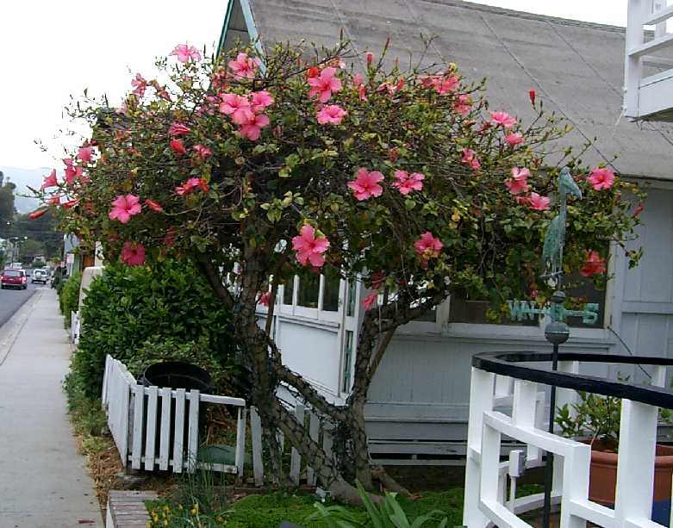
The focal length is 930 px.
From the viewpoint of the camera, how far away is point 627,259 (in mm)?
8156

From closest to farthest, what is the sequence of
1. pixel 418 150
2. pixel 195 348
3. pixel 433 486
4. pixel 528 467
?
1. pixel 528 467
2. pixel 418 150
3. pixel 433 486
4. pixel 195 348

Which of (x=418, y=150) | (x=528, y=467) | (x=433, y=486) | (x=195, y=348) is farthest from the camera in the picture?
(x=195, y=348)

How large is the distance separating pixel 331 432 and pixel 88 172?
8.23ft

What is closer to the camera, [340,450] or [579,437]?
[579,437]

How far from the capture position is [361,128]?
5430 mm

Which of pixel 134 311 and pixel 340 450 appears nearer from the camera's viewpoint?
pixel 340 450

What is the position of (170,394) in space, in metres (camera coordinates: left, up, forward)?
(1.30, -1.02, 7.23)

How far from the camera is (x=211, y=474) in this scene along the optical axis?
634 cm

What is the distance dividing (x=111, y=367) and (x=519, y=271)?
16.7ft

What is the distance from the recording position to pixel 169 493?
662 centimetres

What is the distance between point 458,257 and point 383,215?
84 centimetres

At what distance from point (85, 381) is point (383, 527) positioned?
24.1ft

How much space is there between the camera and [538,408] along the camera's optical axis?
217 inches

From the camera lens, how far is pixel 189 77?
5.63m

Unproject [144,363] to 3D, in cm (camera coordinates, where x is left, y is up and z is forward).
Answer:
(191, -98, 919)

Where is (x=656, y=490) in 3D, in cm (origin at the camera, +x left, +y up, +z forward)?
(-153, -109, 444)

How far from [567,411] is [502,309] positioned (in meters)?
0.81

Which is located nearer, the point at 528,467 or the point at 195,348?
the point at 528,467

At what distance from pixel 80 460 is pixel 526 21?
6.85m

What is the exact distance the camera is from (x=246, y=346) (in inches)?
238

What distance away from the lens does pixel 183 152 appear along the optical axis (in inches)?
205

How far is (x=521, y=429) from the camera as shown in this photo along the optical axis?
141 inches
